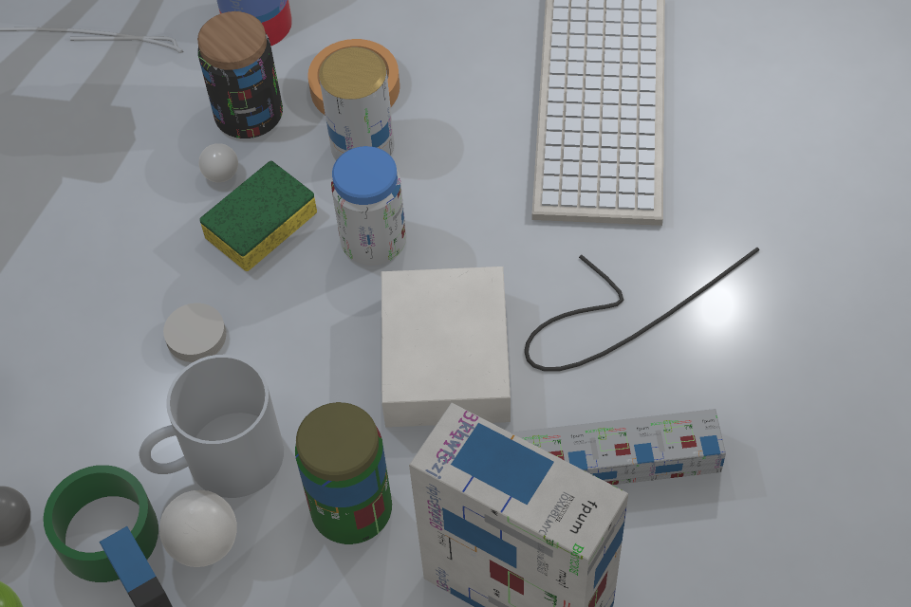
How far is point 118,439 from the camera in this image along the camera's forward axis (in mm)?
1462

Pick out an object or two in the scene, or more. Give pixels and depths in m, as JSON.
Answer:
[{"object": "can", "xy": [356, 101], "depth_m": 1.523}]

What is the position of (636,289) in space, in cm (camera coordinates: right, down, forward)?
(17.6, -1.3, 153.1)

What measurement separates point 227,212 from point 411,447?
0.309m

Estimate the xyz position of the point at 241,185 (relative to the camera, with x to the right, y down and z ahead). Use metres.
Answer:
(-0.214, -0.118, 1.574)

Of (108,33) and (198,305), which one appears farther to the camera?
(108,33)

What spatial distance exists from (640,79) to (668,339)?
0.312 metres

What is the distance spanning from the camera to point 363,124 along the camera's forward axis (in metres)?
1.555

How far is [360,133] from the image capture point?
61.60 inches

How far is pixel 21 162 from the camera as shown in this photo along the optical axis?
64.62 inches

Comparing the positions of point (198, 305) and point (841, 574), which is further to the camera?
point (198, 305)

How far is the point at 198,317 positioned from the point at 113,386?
0.104 meters

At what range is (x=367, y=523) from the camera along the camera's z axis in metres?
1.365

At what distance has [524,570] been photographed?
122.9 centimetres

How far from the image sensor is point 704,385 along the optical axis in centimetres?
147.1

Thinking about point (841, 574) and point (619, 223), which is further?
point (619, 223)

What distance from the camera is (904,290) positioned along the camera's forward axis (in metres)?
1.520

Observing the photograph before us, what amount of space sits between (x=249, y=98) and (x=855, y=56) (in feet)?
2.113
